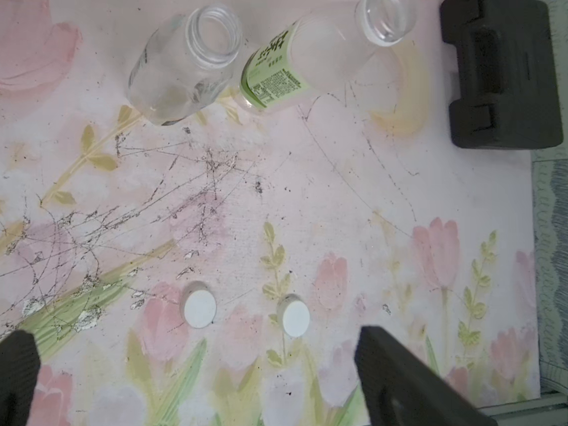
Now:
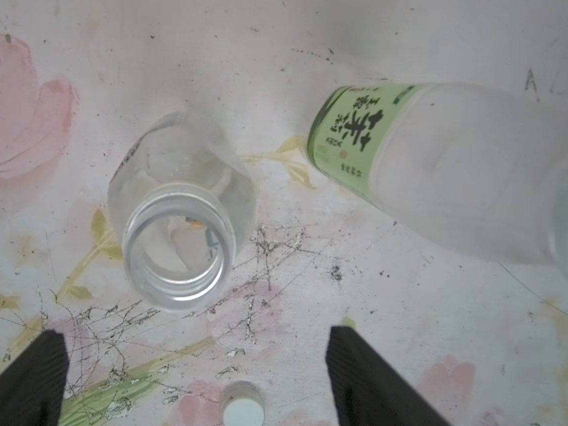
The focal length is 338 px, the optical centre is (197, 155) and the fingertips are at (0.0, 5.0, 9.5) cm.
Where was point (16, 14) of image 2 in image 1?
out of view
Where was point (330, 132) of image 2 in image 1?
[255, 66]
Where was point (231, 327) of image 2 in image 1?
[188, 230]
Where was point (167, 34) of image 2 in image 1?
[149, 9]
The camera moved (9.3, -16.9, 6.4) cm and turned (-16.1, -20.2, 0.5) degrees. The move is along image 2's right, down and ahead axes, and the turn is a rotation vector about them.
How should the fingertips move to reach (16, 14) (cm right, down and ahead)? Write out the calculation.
Same point in image 1: out of view, so can't triangulate
Depth ≈ 25.2 cm
Right of the camera ≈ -13.5 cm
Down from the camera ≈ -9.9 cm
From the fingertips = (right, down, depth) - fingertips = (-13.5, -9.9, 25.2) - (0.0, 5.0, 9.5) = (-13.5, -14.9, 15.7) cm
Would closing now pinch that exact spot? no
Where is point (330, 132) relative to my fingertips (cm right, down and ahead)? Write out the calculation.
Same point in image 1: (255, 66)
Lens distortion: small
With the camera's turn undone = (255, 66) rotated by (16.1, 20.2, -0.5) degrees = (410, -73)
Parallax in y = -73 - 132 = -205 px
Pixels from centre = -73 - 155 = -228 px
Depth = (focal length * move down - pixels from centre * move ahead) / parallax = (338 * (-16.9) - (-228) * 6.4) / (-205) = (-5712.2 - (-1459.2)) / (-205) = -4253 / (-205) = 20.7 cm
Right of the camera = (x - centre x) * depth / focal length = (330 - 197) * 20.7 / 338 = 8.1 cm
Down from the camera = (y - centre y) * depth / focal length = (132 - 155) * 20.7 / 338 = -1.4 cm
From the fingertips = (right, down, depth) - fingertips = (8.1, -1.4, 20.7) - (0.0, 5.0, 9.5) = (8.1, -6.4, 11.2) cm
Would closing now pinch that exact spot? no
